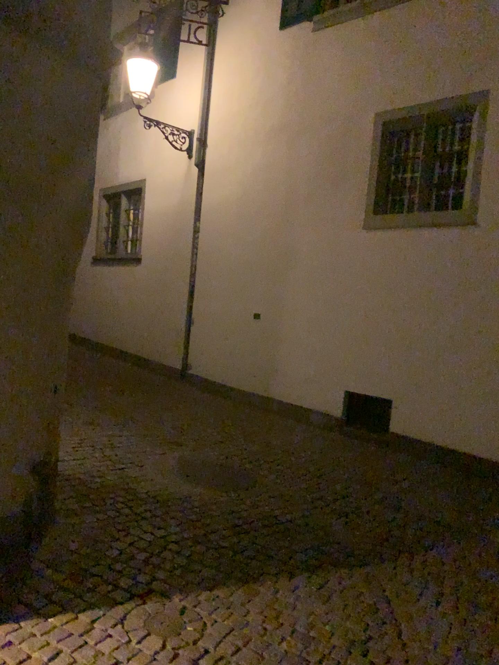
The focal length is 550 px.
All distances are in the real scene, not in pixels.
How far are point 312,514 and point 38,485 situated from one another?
1.97m

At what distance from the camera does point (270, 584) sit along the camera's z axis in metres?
3.05

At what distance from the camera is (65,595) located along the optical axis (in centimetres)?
271

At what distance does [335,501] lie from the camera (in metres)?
4.42

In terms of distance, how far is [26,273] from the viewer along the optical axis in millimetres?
3043

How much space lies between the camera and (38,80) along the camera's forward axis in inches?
117

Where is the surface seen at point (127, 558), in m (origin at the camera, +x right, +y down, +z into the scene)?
(-0.69, 1.32, 3.12)

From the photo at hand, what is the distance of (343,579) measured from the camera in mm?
3205

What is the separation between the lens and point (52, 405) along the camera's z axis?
325 centimetres

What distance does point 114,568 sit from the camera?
2998 mm

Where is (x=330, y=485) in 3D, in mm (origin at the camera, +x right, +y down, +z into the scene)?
(703, 1385, 4766)

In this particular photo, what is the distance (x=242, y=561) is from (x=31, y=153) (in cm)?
260

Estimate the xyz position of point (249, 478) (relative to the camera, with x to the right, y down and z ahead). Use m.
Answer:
(0.01, 1.32, 4.77)

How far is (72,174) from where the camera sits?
3.23 metres

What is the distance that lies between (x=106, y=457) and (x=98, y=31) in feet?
10.5

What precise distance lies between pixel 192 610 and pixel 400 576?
52.8 inches

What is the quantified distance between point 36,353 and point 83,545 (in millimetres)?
1144
